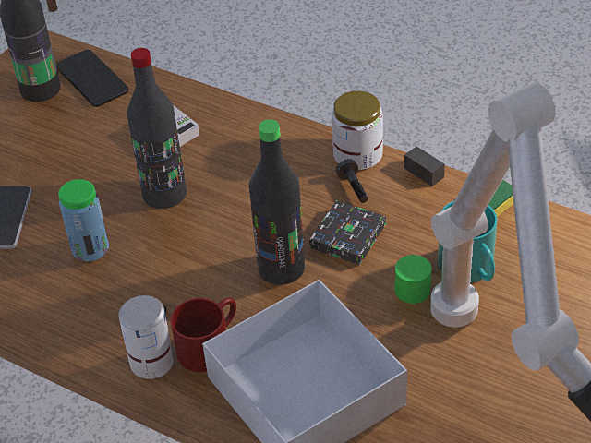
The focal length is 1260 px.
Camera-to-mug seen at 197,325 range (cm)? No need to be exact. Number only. 193
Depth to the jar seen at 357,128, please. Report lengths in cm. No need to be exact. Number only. 211
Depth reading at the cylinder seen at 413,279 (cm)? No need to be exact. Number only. 193
